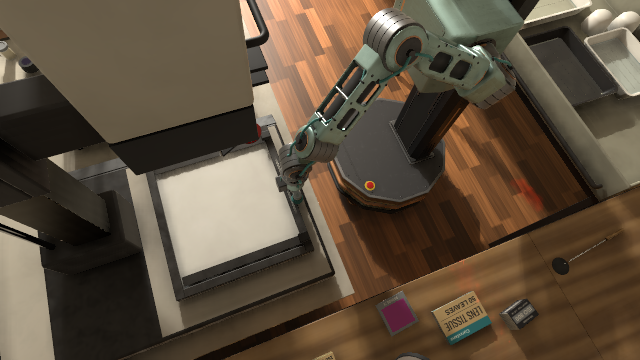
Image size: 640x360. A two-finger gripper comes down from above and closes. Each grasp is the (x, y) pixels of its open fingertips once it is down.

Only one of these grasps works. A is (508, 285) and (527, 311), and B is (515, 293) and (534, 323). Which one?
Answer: B

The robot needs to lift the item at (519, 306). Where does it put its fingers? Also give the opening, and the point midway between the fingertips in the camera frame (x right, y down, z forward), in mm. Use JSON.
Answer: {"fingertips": [[506, 301], [526, 327]], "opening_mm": 64, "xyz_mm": [440, 301, 838]}

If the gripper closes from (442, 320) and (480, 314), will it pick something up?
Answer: No

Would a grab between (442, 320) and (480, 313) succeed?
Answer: No

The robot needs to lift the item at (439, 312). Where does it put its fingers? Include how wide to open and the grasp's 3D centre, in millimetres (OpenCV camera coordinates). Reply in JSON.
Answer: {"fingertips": [[451, 298], [472, 337]], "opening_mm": 90, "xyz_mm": [316, 306, 833]}

